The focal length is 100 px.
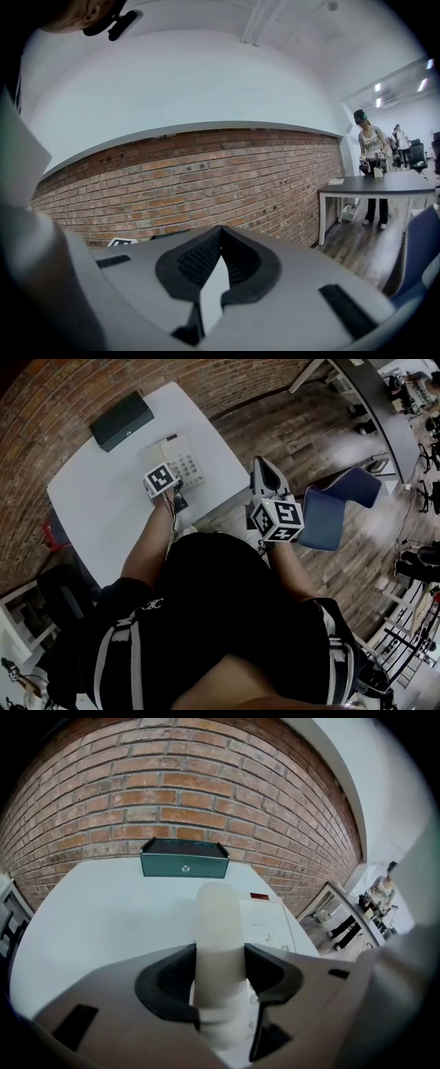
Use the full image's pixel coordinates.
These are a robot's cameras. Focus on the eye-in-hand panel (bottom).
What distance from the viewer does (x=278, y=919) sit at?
0.521ft

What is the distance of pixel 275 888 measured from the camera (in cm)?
70.0

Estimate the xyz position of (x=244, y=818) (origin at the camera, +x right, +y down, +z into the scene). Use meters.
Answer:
(0.096, -0.296, 0.350)

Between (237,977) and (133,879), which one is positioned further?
(133,879)

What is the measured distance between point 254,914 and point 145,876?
30.2 centimetres

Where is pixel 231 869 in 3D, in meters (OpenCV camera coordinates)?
(0.046, -0.100, 0.415)

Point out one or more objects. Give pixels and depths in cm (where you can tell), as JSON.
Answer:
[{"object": "white table", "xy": [104, 917]}, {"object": "brick wall", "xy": [179, 794]}, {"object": "cream telephone handset", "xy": [220, 924], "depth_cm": 9.2}]

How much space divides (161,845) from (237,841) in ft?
0.965

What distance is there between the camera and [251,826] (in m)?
0.377

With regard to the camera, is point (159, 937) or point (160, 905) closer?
point (159, 937)

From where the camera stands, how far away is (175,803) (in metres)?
0.262

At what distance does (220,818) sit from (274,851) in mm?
333

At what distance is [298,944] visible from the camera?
7.71 inches

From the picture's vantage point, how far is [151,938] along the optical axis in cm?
15.2

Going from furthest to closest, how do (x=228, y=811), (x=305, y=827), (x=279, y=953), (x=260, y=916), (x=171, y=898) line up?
(x=305, y=827) → (x=228, y=811) → (x=171, y=898) → (x=260, y=916) → (x=279, y=953)

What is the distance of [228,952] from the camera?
82mm

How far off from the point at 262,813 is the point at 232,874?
0.291 m

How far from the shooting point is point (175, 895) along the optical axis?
23.8cm
